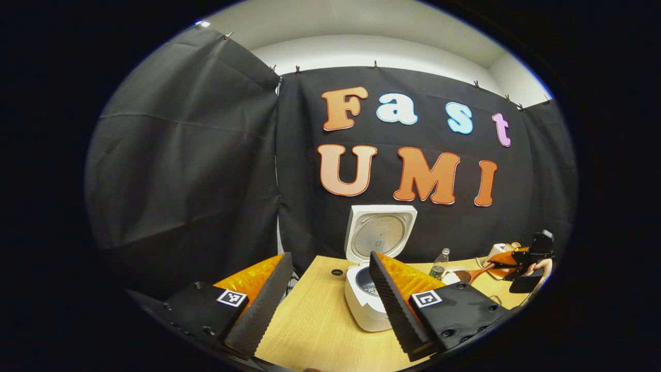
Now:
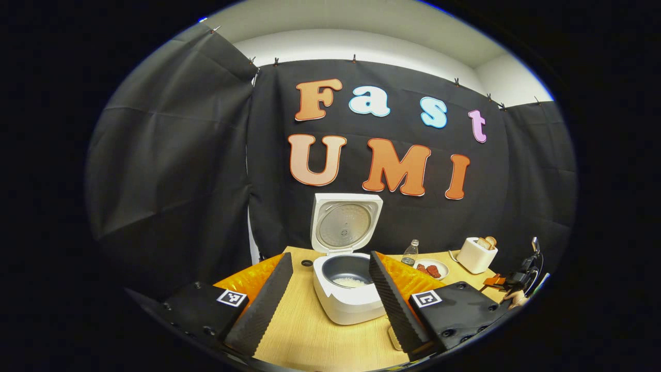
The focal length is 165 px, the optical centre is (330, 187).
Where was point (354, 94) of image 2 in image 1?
[380, 102]
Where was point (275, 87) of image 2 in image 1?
[300, 96]
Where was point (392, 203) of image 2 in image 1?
[423, 212]
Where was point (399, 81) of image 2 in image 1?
[423, 87]
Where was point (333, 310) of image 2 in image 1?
[365, 318]
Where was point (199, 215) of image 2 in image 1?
[228, 225]
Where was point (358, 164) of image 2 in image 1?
[389, 173]
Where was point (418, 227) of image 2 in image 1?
[448, 235]
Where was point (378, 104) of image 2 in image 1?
[405, 112]
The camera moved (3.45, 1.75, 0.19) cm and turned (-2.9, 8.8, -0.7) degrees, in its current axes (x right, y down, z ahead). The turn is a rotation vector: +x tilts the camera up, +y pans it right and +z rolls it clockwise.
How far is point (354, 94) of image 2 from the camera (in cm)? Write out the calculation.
Same point in image 1: (380, 102)
Lens distortion: too large to triangulate
Estimated depth ≈ 80.5 cm
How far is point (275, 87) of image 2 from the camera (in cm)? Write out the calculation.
Same point in image 1: (300, 96)
Lens distortion: too large to triangulate
Estimated depth ≈ 88.8 cm
